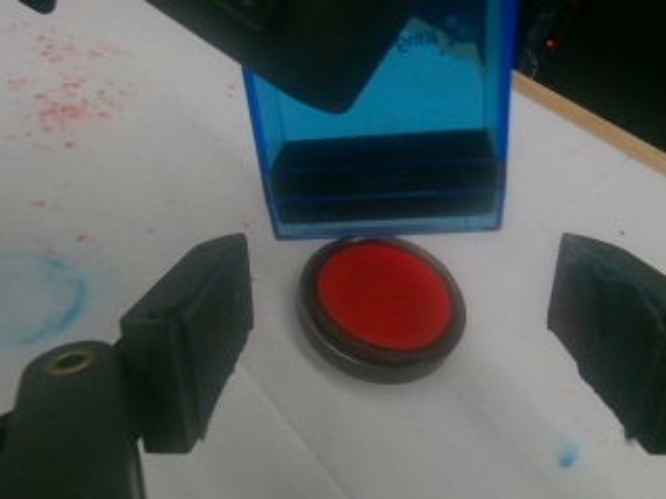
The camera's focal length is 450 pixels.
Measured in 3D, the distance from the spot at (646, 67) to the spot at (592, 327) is 165cm.
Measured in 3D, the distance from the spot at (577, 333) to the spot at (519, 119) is 31cm.
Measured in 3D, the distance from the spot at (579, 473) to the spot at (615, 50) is 165cm.
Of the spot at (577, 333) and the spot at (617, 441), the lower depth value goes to the spot at (577, 333).
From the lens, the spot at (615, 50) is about 139cm away.
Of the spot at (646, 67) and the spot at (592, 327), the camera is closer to the spot at (592, 327).
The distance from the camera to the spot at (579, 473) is 15cm.
